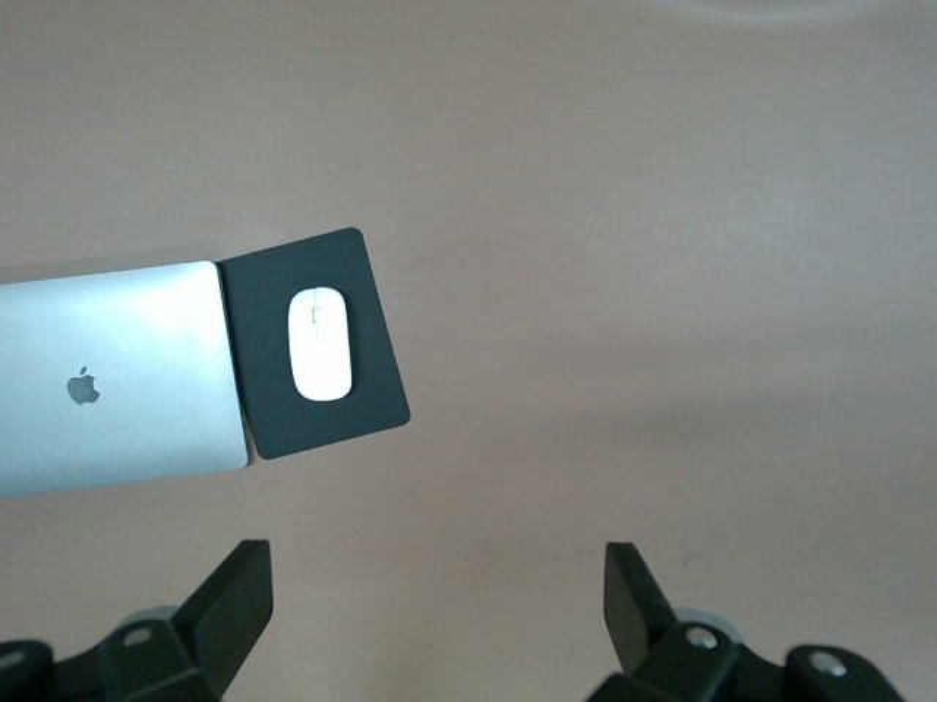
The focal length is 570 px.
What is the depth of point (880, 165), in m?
0.59
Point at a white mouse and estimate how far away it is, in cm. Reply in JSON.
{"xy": [319, 354], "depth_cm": 56.0}
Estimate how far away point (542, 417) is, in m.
0.60
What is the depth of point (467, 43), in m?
0.56
